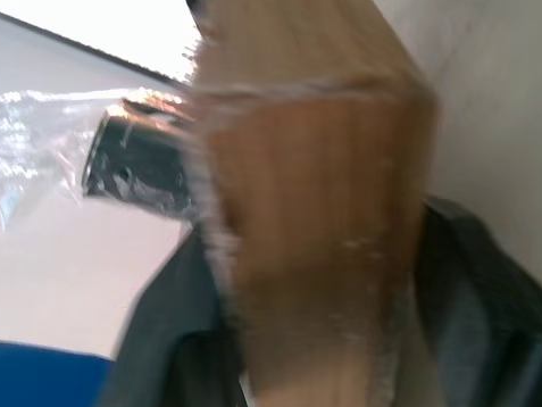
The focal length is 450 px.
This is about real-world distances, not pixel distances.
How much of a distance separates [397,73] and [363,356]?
0.179 ft

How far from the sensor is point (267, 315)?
72mm

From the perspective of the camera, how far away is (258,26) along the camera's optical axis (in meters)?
0.07

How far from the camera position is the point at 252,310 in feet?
0.23

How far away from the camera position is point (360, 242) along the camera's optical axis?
66mm

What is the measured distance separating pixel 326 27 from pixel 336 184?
0.03 m

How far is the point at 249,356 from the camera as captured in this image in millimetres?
78

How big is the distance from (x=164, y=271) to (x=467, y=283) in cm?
4.9

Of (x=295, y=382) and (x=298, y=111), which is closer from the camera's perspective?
(x=298, y=111)

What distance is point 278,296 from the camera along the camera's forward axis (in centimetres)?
7.0

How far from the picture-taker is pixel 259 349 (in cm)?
7.8

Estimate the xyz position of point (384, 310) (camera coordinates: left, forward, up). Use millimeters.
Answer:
(-20, 78, -19)

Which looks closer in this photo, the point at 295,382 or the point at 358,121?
the point at 358,121

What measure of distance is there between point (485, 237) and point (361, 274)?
0.03 metres

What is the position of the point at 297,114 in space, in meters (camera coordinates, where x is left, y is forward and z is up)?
(-0.003, 0.055, 0.011)

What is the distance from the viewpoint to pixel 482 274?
0.07m

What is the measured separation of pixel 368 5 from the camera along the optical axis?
7.7cm

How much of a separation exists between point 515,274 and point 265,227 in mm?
42

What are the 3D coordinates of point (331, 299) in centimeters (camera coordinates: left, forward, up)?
(-1.0, 7.3, -1.5)

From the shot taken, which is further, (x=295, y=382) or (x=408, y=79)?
(x=295, y=382)
